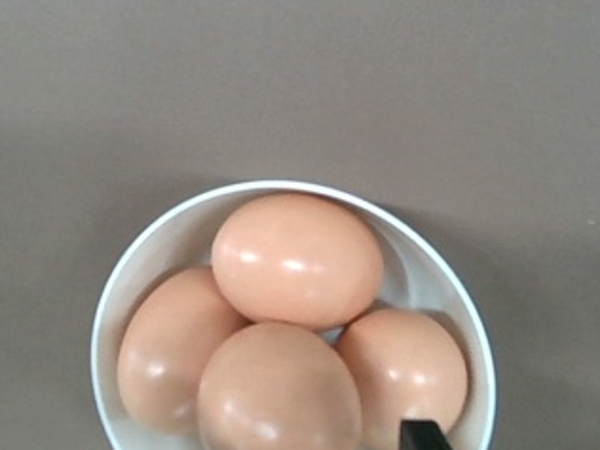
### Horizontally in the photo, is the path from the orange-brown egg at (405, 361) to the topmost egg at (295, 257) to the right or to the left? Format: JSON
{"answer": "left"}

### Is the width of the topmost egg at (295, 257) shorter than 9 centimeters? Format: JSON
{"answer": true}

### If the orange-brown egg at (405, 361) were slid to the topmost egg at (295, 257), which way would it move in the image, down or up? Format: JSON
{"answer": "up"}

